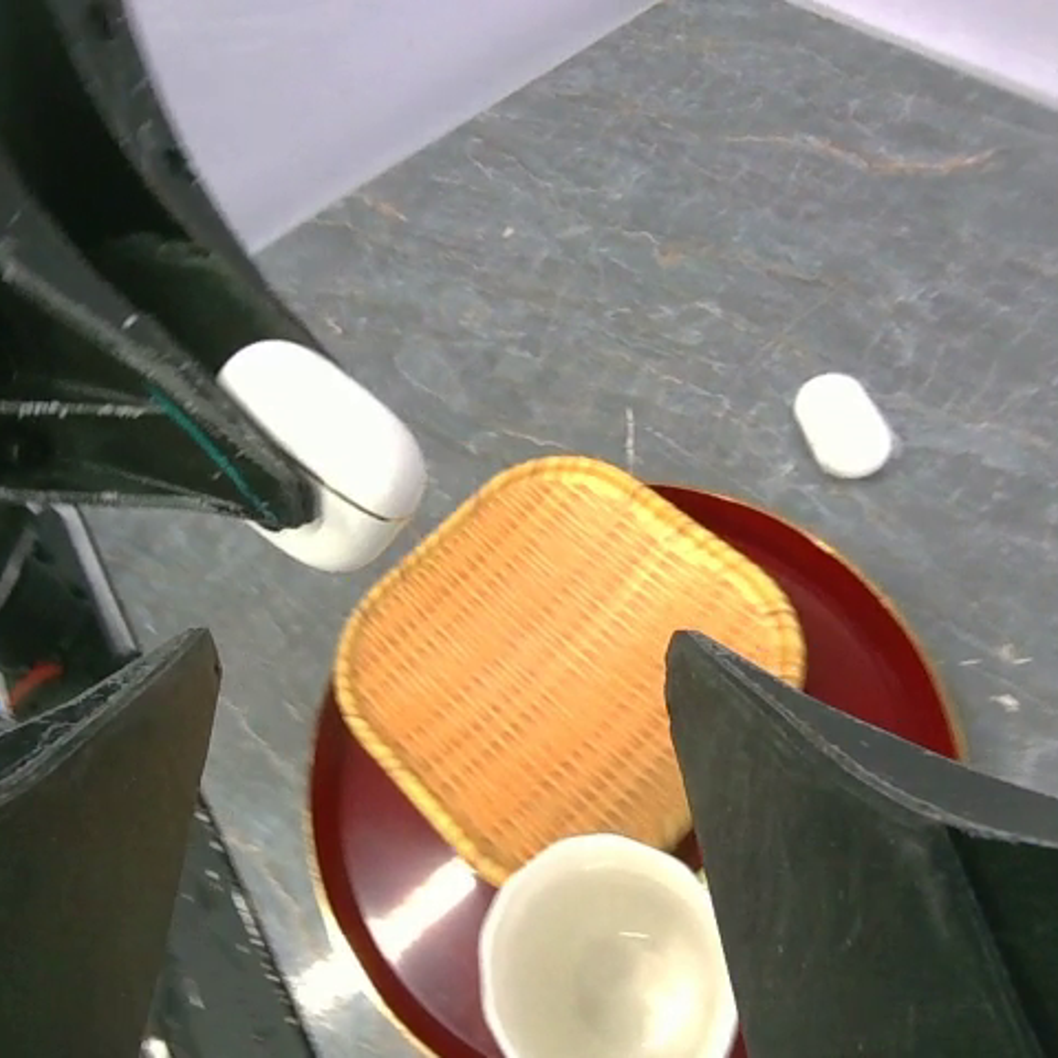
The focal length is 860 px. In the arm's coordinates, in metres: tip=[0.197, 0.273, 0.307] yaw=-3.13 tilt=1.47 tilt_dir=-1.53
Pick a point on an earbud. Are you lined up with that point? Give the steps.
Earbud: pixel (355, 450)
Spot straight below the gripper: (577, 882)
Gap right in the picture ≈ -0.019 m
Gap up in the picture ≈ 0.052 m
Picture right, in the arm's axes = (cos(yaw), sin(yaw)) = (cos(-3.13), sin(-3.13)) = (-1.000, -0.012)
Picture up, in the arm's axes = (-sin(yaw), cos(yaw)) = (0.012, -1.000)
Move = gap right × picture right + gap up × picture up = -0.019 × (-1.000, -0.012) + 0.052 × (0.012, -1.000) = (0.020, -0.052) m
New position = tip + move = (0.197, 0.273) + (0.020, -0.052) = (0.217, 0.221) m
Length of the move = √(0.020² + (-0.052)²) = 0.056 m
Lined up (within 0.02 m)? 0.056 ≥ 0.02, so no
